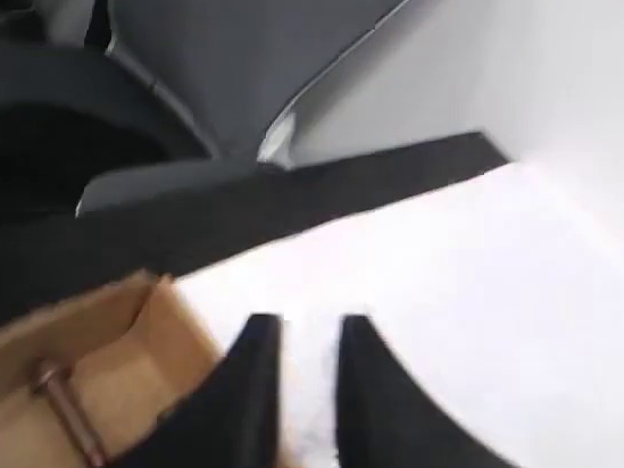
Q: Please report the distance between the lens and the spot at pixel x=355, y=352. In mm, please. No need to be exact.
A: Judging by eye, the spot at pixel x=355, y=352 is 99 millimetres from the camera.
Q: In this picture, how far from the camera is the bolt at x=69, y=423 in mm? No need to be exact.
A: Along the camera's viewing axis, the bolt at x=69, y=423 is 268 millimetres out.
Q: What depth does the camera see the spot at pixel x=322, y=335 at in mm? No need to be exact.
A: The distance between the lens and the spot at pixel x=322, y=335 is 366 millimetres.
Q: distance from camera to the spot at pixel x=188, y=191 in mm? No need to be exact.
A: Relative to the camera, the spot at pixel x=188, y=191 sits at a depth of 394 millimetres.
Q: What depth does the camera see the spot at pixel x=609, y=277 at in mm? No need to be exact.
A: Measured from the camera, the spot at pixel x=609, y=277 is 577 millimetres away.
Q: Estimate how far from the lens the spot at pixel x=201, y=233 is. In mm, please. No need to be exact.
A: The spot at pixel x=201, y=233 lies at roughly 375 millimetres from the camera.
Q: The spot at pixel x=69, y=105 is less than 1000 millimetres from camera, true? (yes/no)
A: yes
